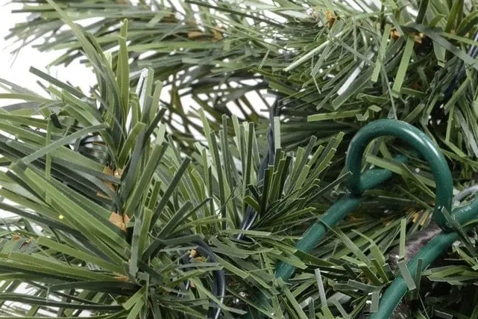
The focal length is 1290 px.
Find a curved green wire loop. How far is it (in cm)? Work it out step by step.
Pixel: (416, 145)
Endpoints: (352, 137), (452, 188)
Size in the image = √((452 - 352)² + (188 - 137)²) = 112 px
Actual size ≈ 4.0 cm
Depth = focal length × actual size / size in the image = 1290 × 4.0 / 112 = 46.1 cm
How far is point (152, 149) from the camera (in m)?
0.399
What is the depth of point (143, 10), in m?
0.610
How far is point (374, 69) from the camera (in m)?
0.493
